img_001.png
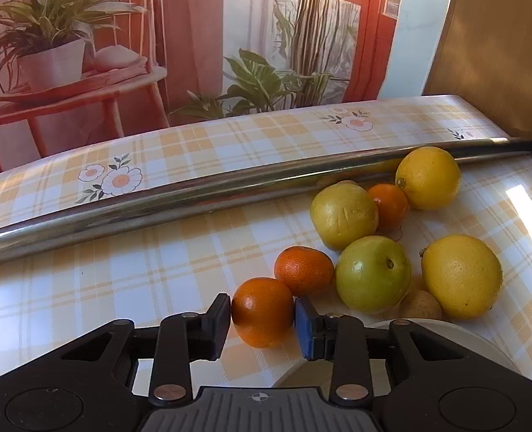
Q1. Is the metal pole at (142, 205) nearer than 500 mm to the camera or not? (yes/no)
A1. yes

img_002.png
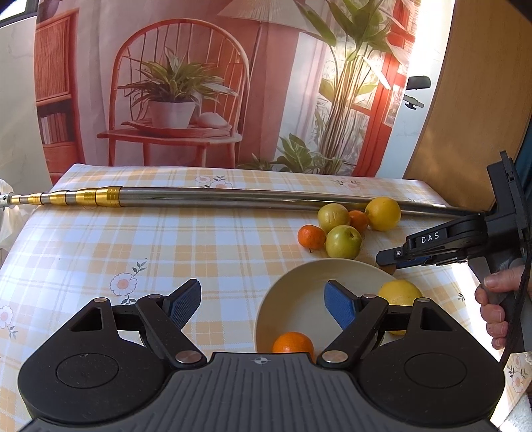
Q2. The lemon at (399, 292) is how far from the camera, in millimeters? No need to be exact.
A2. roughly 210 mm

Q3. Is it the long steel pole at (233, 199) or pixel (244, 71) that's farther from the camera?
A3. pixel (244, 71)

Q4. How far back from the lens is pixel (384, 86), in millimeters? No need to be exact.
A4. roughly 629 mm

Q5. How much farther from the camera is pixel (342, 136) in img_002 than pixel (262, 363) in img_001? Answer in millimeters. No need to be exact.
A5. 576 mm

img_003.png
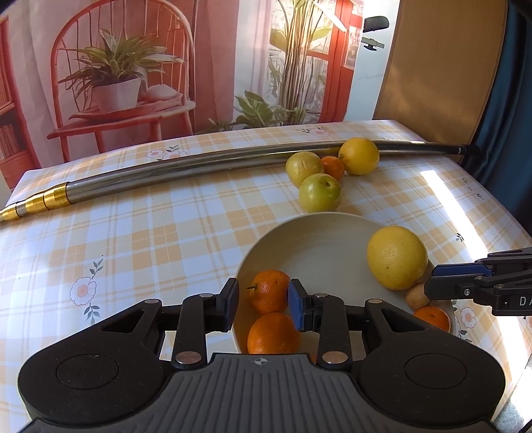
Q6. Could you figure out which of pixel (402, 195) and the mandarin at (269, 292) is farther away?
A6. pixel (402, 195)

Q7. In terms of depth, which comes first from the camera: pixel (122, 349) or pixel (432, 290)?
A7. pixel (122, 349)

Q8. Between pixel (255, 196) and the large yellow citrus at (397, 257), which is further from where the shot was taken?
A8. pixel (255, 196)

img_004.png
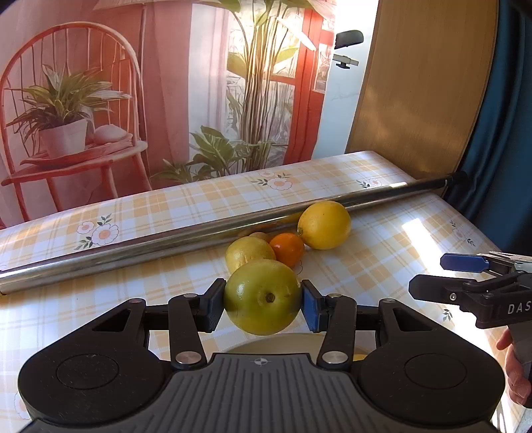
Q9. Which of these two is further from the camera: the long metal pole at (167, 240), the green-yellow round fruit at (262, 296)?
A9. the long metal pole

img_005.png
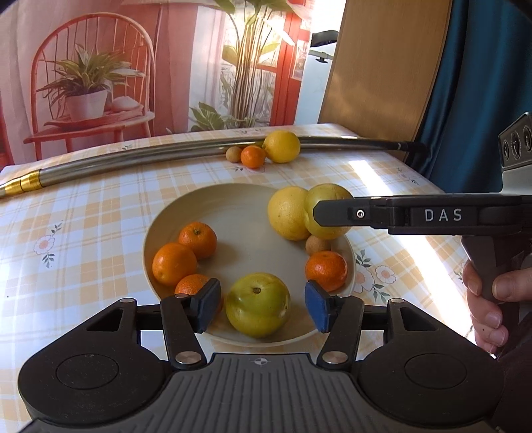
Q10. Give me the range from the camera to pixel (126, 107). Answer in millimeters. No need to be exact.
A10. roughly 613 mm

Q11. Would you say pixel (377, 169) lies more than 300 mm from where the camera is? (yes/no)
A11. yes

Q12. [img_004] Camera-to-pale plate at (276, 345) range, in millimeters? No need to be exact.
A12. roughly 173 mm

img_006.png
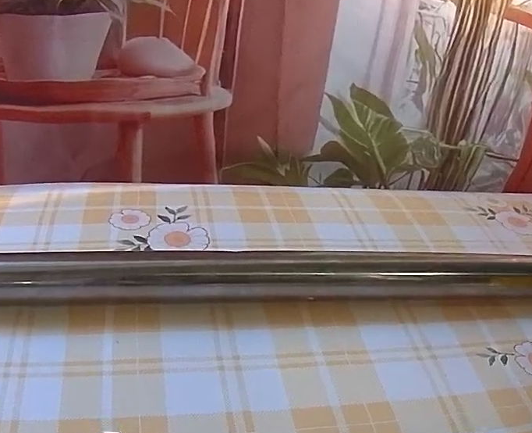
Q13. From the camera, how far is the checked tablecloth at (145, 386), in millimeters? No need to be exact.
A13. roughly 259 mm

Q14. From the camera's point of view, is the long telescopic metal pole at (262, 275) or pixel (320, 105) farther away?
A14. pixel (320, 105)

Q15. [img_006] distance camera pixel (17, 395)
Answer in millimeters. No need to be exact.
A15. roughly 242 mm

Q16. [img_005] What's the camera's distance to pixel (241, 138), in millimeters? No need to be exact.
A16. roughly 406 mm

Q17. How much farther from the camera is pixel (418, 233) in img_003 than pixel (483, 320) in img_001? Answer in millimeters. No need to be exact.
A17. 89 mm

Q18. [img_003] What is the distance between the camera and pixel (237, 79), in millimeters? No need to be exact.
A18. roughly 612 mm

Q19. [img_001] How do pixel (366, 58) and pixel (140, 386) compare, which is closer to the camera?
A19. pixel (140, 386)

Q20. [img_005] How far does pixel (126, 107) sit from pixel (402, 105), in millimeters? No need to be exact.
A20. roughly 831 mm

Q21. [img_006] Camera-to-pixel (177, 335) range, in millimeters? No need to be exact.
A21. roughly 289 mm

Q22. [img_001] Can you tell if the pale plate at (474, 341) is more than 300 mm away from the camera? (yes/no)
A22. no

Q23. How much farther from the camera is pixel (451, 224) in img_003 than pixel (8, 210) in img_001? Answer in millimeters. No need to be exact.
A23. 68 mm

